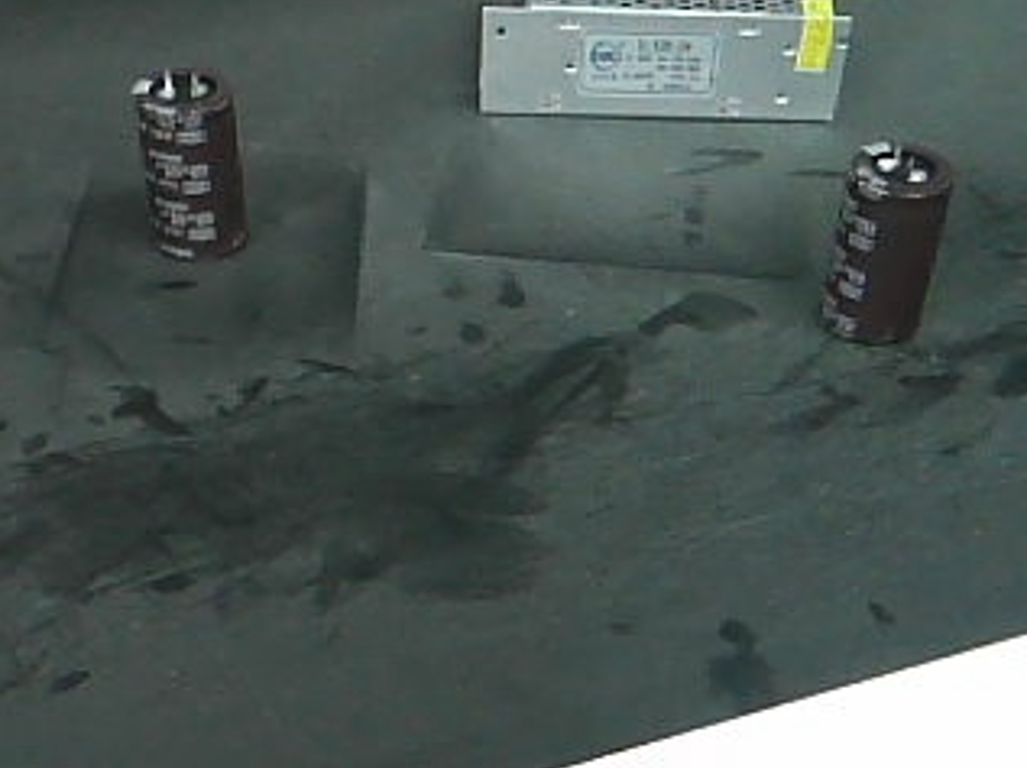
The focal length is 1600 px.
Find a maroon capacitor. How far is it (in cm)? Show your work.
Pixel: (179, 105)
Edge pixels: (180, 68), (202, 257)
Apparent size = sqrt((202 - 180)^2 + (257 - 68)^2) = 190 px
Physical size ≈ 5.7 cm
Depth = focal length * physical size / apparent size = 1600 * 5.7 / 190 = 48.0 cm
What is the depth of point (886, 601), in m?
0.402
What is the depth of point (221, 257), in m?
0.516
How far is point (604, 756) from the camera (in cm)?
36.4
